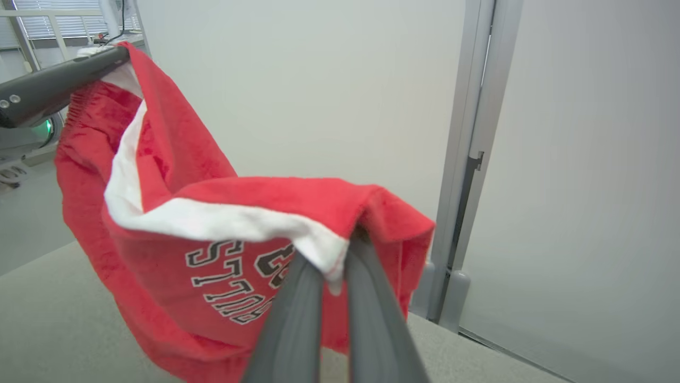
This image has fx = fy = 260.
how far away is pixel (74, 337) from the camera in this shot
Report lengths in centimetres.
about 30.7 cm
Say the depth of pixel (61, 285). Report lengths in centimetres.
about 39.1 cm
Which has the larger distance to the camera, pixel (93, 285) or pixel (70, 351)?
pixel (93, 285)
How far is pixel (93, 285) located from pixel (66, 333)? Report lengths in centimetres.
about 9.3 cm
What's the camera's distance to pixel (75, 366)? Report lengths in centimetres.
about 27.4 cm
Depth estimate for pixel (66, 333), please. Report lengths in centimetres.
about 31.2 cm
For this image, is pixel (102, 345) less than 20 cm away from the camera?
nope
